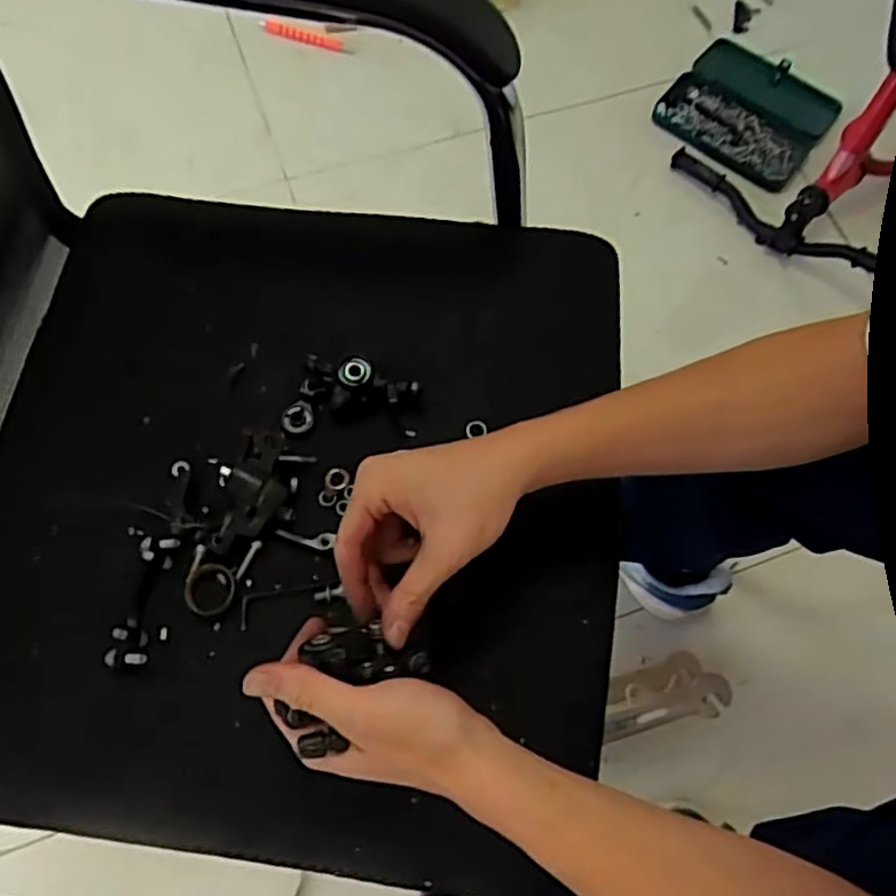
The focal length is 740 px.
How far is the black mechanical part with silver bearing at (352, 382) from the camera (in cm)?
51.6
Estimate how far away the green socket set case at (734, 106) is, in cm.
122.5
